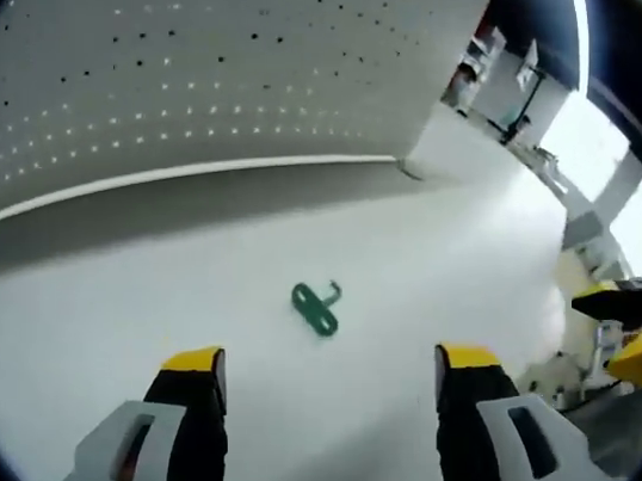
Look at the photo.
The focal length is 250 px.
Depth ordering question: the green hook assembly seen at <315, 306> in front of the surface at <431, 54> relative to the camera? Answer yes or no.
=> yes
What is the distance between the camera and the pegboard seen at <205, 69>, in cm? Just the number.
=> 17.1
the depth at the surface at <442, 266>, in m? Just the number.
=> 0.273
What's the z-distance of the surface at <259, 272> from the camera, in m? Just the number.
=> 0.201
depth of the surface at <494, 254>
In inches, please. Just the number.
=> 13.0
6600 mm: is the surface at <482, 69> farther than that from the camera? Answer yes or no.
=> no
